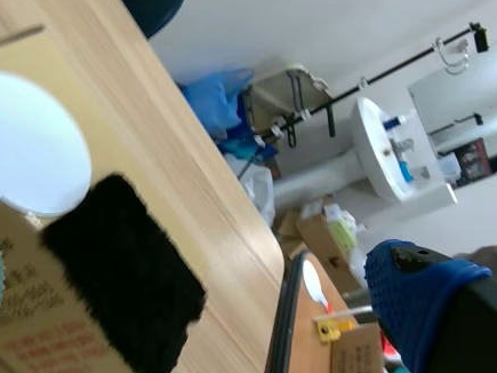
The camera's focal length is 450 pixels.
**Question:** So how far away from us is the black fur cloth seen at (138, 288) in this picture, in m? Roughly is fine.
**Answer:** 0.23 m

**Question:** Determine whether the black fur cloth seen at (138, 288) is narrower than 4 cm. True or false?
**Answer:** False

